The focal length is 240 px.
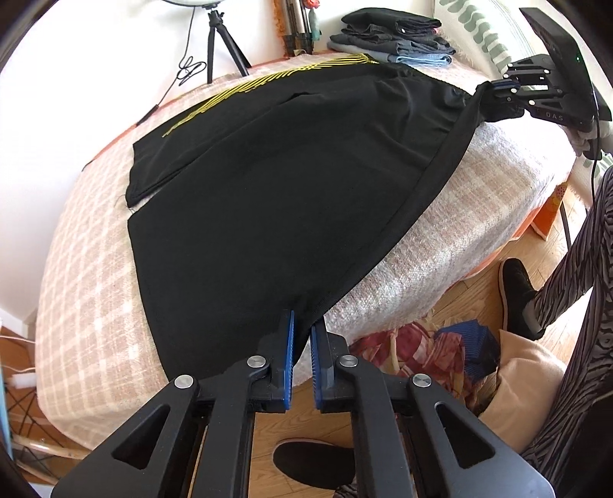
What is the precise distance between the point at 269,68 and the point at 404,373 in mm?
708

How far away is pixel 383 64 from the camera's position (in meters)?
0.287

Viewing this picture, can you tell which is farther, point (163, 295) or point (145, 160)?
point (145, 160)

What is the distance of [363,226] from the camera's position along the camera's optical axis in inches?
5.85

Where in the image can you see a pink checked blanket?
(88, 307)

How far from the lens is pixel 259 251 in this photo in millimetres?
151

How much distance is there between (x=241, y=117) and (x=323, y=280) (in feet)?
0.766

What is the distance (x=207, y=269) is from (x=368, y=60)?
1.538 ft

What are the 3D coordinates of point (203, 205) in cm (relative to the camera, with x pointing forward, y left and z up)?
(18.0, 8.2, 4.0)

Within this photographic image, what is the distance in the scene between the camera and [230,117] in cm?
26.8

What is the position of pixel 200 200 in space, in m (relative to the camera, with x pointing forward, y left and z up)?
(0.183, 0.086, 0.045)

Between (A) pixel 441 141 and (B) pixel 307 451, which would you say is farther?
(B) pixel 307 451

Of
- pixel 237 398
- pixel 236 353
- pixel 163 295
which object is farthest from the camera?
pixel 163 295

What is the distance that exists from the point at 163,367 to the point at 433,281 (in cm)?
19.3

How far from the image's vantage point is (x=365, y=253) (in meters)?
0.128

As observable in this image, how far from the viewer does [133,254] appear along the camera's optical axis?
17.3 centimetres

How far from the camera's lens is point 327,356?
78 millimetres

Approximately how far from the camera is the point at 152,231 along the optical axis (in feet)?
0.584
